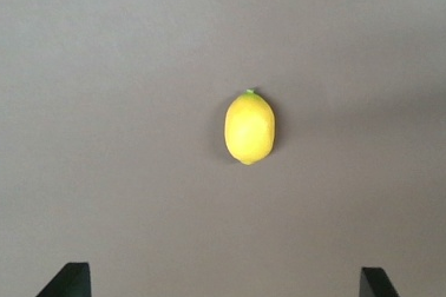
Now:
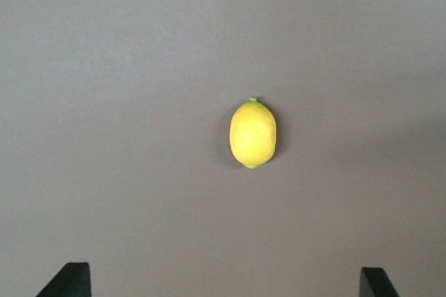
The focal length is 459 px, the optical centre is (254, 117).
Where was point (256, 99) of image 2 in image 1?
[253, 91]
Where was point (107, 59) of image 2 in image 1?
[92, 46]
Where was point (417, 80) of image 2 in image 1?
[425, 70]
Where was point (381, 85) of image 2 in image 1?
[387, 75]
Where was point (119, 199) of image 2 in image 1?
[108, 195]
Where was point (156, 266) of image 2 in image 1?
[148, 264]
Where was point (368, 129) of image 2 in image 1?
[373, 121]
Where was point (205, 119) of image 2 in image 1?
[199, 111]
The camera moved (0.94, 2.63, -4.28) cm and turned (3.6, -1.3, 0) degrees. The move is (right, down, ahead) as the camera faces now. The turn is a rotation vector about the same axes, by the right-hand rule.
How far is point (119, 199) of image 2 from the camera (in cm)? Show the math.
Same point in image 1: (108, 195)
Lens distortion: small
Without the rotation = (108, 195) rotated by (-3.6, 1.3, 0) degrees = (118, 224)
Parallax in y = 224 - 199 = 25 px
Pixels from centre = 224 - 117 = 107 px
Depth = (focal length * move down - pixels from centre * move ahead) / parallax = (459 * 2.63 - 107 * (-4.28)) / 25 = (1207.17 - (-457.96)) / 25 = 1665.13 / 25 = 66.6 cm
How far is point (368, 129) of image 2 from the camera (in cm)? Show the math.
Same point in image 1: (373, 121)
Lens distortion: small
Without the rotation = (373, 121) rotated by (-3.6, 1.3, 0) degrees = (385, 150)
Parallax in y = 150 - 129 = 21 px
Pixels from centre = 150 - 117 = 33 px
Depth = (focal length * move down - pixels from centre * move ahead) / parallax = (459 * 2.63 - 33 * (-4.28)) / 21 = (1207.17 - (-141.24)) / 21 = 1348.41 / 21 = 64.2 cm
